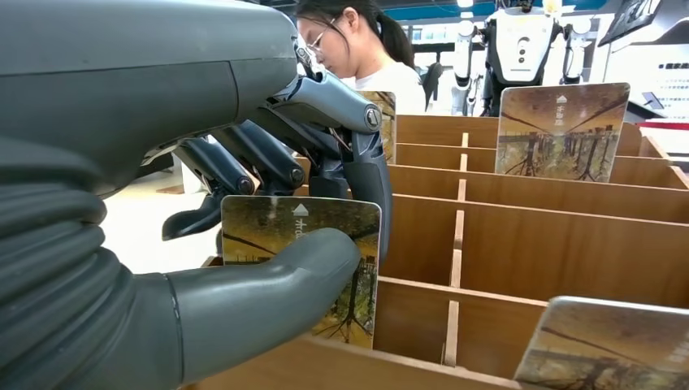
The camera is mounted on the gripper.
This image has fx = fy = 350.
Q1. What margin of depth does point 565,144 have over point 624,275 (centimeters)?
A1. 2.6 centimeters

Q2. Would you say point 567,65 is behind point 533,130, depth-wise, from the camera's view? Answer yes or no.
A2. yes

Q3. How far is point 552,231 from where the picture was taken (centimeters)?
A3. 15.1 centimeters

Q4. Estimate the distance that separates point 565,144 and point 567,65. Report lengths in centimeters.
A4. 195.2 centimeters

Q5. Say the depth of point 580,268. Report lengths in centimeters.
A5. 15.1 centimeters

